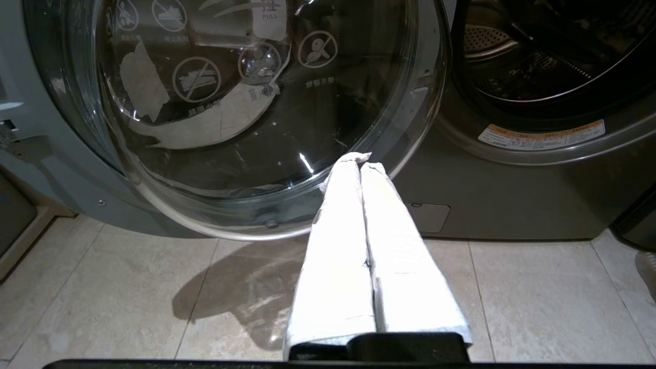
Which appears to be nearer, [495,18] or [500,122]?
[500,122]

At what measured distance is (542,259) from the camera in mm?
862

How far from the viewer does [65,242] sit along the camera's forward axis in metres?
0.909

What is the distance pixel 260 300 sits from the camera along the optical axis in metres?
0.791

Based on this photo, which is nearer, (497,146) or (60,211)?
(497,146)

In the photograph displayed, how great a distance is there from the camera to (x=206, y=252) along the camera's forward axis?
0.883 meters

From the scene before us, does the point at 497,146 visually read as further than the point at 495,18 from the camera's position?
No

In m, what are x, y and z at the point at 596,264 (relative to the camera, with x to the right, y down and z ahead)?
(0.699, 0.193, 0.849)

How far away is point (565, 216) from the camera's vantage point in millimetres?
809

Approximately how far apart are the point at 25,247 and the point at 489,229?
4.009 ft

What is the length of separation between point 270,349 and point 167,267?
0.350 m

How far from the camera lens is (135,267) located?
0.852 meters

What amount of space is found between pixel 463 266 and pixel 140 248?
0.856 metres

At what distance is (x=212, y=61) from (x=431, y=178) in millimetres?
528

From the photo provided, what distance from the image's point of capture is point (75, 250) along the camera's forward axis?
0.891 metres

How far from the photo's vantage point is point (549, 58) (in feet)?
3.069

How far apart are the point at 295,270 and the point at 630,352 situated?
0.757 metres

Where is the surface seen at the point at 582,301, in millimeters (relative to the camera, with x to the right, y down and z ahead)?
(611, 267, 782)

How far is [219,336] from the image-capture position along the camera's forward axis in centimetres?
73.4

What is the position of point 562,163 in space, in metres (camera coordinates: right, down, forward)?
(0.487, -0.053, 0.679)

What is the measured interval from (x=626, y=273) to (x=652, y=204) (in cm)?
18.4
